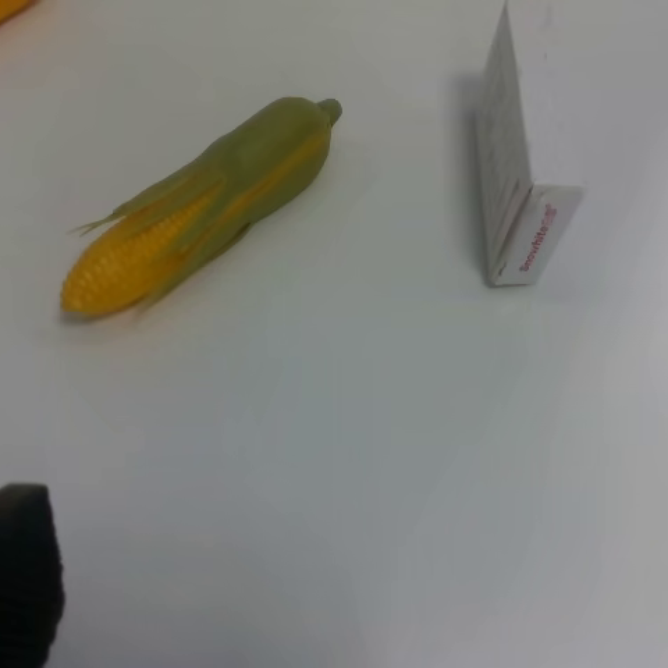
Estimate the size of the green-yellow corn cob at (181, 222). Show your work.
Physical size: about 18.8 cm
Opposite edges: (61, 301), (335, 122)
Apparent size = sqrt((335 - 61)^2 + (301 - 122)^2) = 327 px
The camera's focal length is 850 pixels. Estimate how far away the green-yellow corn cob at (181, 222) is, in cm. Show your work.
Depth = focal length * physical size / apparent size = 850 * 18.8 / 327 = 48.9 cm
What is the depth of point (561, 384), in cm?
44.2
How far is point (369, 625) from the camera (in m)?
0.367
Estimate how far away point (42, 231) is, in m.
0.488
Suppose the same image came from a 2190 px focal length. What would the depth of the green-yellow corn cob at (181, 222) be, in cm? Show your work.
Depth = focal length * physical size / apparent size = 2190 * 18.8 / 327 = 125.9 cm
